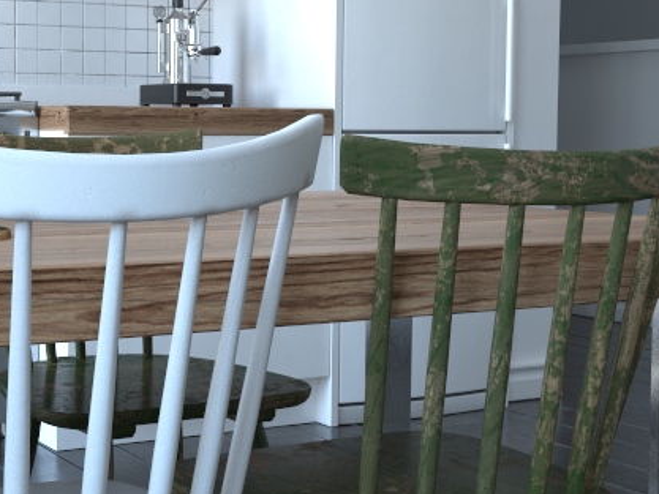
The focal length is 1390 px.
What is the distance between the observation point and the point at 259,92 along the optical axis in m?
4.13

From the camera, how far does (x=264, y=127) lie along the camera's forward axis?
12.1 ft

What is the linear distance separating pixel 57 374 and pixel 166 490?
108cm

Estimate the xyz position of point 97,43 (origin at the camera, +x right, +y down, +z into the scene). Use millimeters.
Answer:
(-700, -615, 4142)

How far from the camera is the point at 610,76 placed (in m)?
6.09

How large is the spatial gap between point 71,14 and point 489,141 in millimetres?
1285

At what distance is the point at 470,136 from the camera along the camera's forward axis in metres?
4.03

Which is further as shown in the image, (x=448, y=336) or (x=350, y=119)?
(x=350, y=119)

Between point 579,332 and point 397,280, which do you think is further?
point 579,332

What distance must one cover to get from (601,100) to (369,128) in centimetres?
254

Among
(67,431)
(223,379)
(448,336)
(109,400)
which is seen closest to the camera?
(109,400)

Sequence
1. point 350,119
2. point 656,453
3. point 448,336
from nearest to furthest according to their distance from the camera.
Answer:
point 448,336 → point 656,453 → point 350,119

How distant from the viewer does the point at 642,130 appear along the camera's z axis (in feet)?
19.5

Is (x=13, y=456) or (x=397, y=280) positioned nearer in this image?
(x=13, y=456)

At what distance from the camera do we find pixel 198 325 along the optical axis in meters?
1.18

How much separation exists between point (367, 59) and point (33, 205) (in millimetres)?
2923

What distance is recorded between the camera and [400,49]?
3877mm

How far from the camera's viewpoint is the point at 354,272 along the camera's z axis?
49.9 inches

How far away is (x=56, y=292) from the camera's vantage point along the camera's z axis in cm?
111

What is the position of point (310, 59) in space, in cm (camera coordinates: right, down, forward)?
(-5, -53, 389)

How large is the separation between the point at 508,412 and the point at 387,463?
2.55 meters

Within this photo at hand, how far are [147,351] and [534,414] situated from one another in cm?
203

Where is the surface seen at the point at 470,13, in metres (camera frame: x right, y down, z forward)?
(0.40, -0.67, 4.00)
